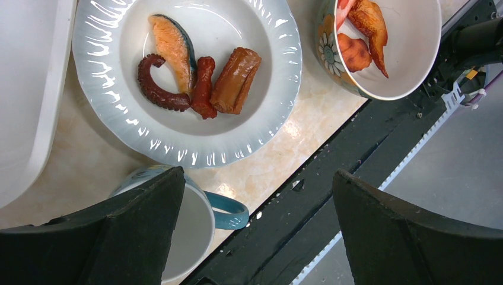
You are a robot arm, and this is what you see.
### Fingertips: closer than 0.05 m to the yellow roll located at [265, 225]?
I can't see the yellow roll here.

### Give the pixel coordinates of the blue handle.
[228, 210]

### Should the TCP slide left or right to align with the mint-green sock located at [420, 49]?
There isn't a mint-green sock in this view.

